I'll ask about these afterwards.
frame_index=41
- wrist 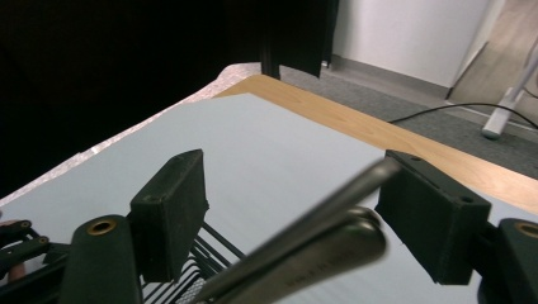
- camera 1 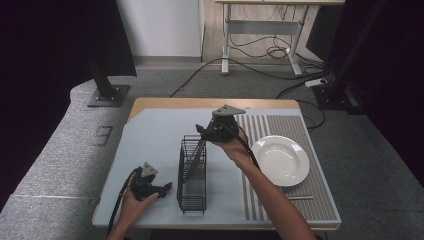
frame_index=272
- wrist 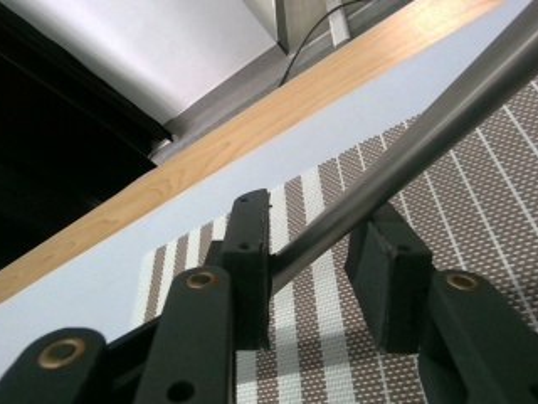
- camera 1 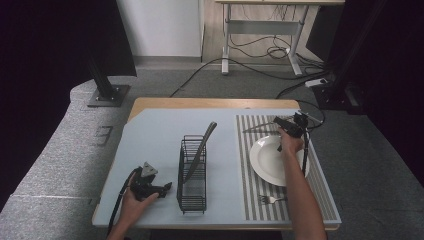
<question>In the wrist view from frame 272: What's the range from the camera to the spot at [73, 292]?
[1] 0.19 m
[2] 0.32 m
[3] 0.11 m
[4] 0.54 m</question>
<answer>2</answer>
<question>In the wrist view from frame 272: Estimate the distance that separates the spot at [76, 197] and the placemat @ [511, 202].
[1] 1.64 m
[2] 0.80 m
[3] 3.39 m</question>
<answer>1</answer>
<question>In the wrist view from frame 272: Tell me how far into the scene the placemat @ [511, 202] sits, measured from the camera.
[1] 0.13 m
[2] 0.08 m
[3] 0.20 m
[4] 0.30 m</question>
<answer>1</answer>
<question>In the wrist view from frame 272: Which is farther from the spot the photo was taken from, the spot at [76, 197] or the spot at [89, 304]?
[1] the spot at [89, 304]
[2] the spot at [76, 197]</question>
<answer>2</answer>
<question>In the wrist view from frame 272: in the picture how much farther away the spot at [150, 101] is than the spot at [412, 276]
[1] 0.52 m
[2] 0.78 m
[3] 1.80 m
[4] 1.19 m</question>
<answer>3</answer>
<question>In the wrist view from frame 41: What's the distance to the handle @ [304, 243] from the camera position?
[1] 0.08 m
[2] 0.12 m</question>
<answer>1</answer>
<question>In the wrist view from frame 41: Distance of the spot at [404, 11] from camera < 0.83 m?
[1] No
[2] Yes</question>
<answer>1</answer>
